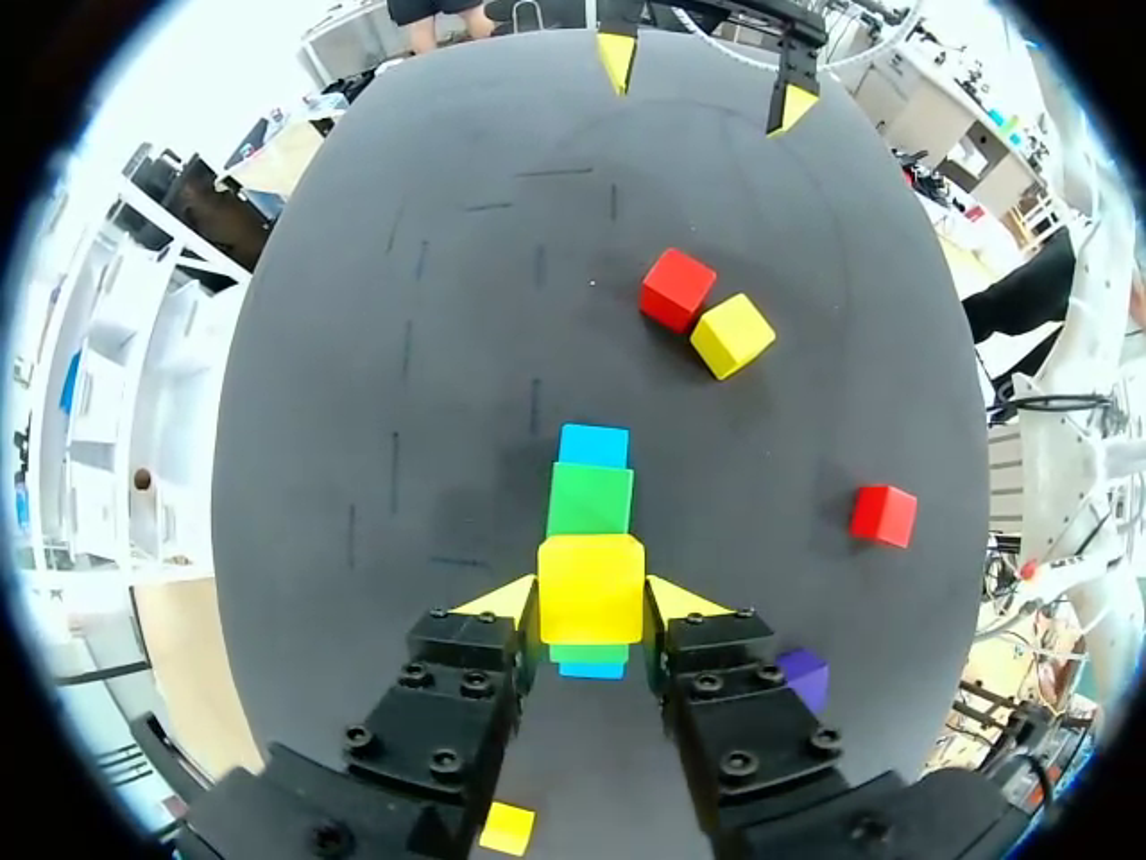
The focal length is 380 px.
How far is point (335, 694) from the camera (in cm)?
17.6
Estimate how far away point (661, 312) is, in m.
0.196
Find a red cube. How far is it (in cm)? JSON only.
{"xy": [677, 282], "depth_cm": 18.0}
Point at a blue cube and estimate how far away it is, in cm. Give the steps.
Location: (586, 447)
Opposite edges: (561, 442), (627, 449)
Size in the image = √((627 − 561)² + (449 − 442)²) = 66 px
Physical size ≈ 2.9 cm
Distance = focal length × physical size ÷ size in the image = 380 × 2.9 ÷ 66 = 16.7 cm
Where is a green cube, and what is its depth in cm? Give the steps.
Location: (591, 497)
Opposite edges: (551, 498), (629, 505)
Size in the image = √((629 − 551)² + (505 − 498)²) = 78 px
Physical size ≈ 2.9 cm
Distance = focal length × physical size ÷ size in the image = 380 × 2.9 ÷ 78 = 14.1 cm
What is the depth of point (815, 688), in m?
0.145
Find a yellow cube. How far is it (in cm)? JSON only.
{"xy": [735, 332], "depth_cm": 17.4}
